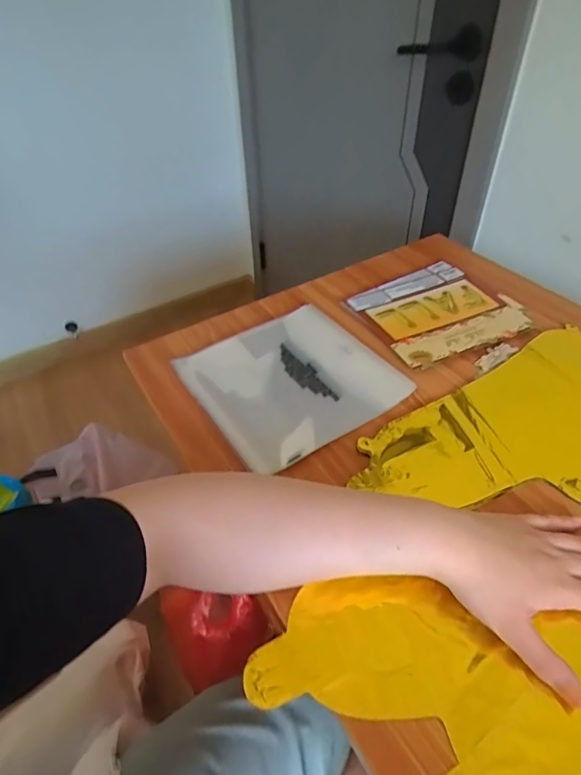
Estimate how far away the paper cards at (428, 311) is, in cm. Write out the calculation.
Edge pixels: (347, 301), (531, 326)
Actual size ≈ 24.7 cm
Apparent size = sqrt((531 - 347)^2 + (326 - 301)^2) = 186 px
Focal length ≈ 470 px
Depth = focal length * actual size / apparent size = 470 * 24.7 / 186 = 62.4 cm
